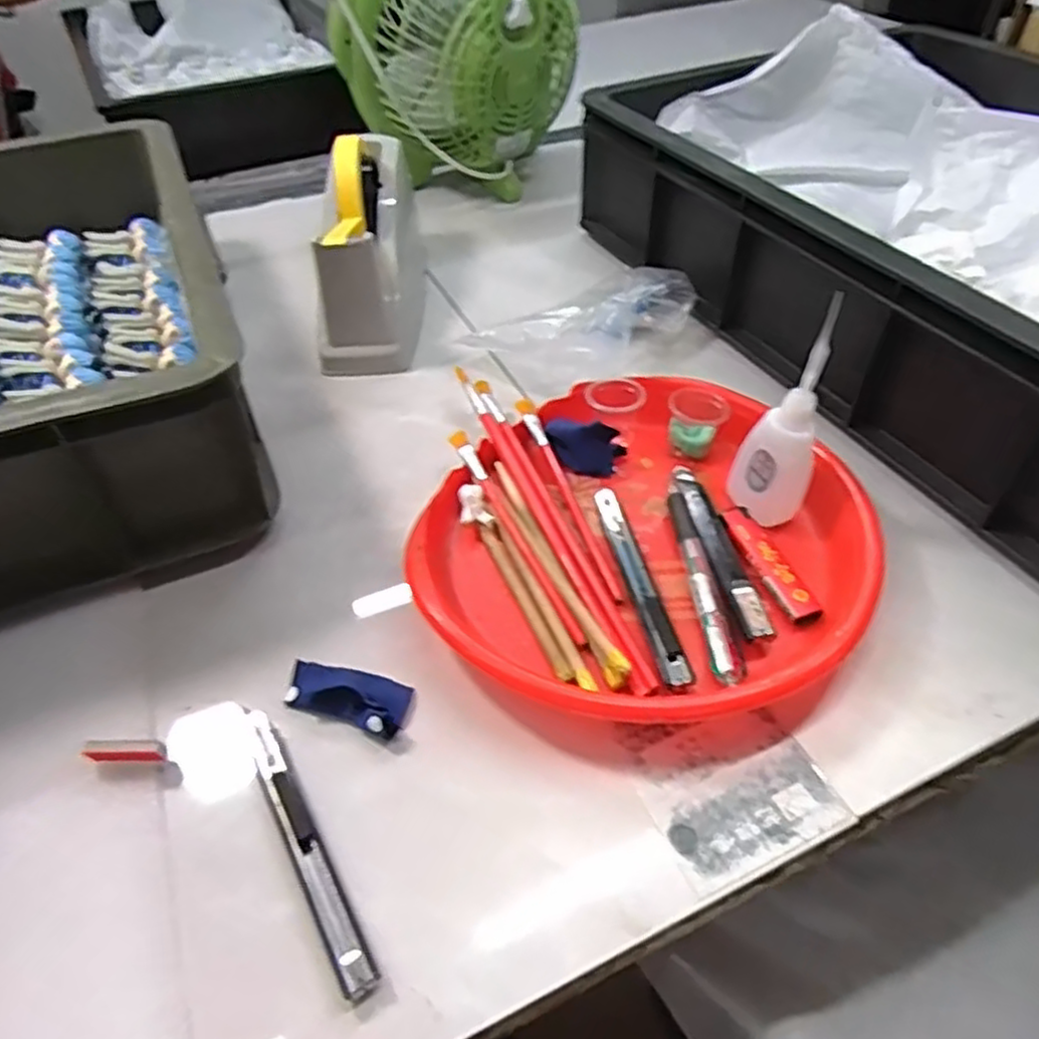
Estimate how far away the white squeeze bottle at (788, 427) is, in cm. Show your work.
Edges: (842, 291), (755, 523)
Real size parallel to the image plane ≈ 13.5 cm
Size in pixels = √((842 − 755)² + (523 − 291)²) = 248 px
Focal length ≈ 730 px
Distance = focal length × real size ÷ size in pixels = 730 × 13.5 ÷ 248 = 39.7 cm
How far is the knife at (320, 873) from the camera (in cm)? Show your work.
Edges: (252, 710), (366, 996)
Real size parallel to the image plane ≈ 13.2 cm
Size in pixels = √((366 − 252)² + (996 − 710)²) = 308 px
Distance = focal length × real size ÷ size in pixels = 730 × 13.2 ÷ 308 = 31.3 cm
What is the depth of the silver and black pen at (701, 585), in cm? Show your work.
Edges: (671, 485), (728, 686)
Real size parallel to the image plane ≈ 11.3 cm
Size in pixels = √((728 − 671)² + (686 − 485)²) = 209 px
Distance = focal length × real size ÷ size in pixels = 730 × 11.3 ÷ 209 = 39.5 cm
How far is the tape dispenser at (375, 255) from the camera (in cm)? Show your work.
Edges: (359, 134), (375, 376)
Real size parallel to the image plane ≈ 19.6 cm
Size in pixels = √((375 − 359)² + (376 − 134)²) = 243 px
Distance = focal length × real size ÷ size in pixels = 730 × 19.6 ÷ 243 = 58.9 cm
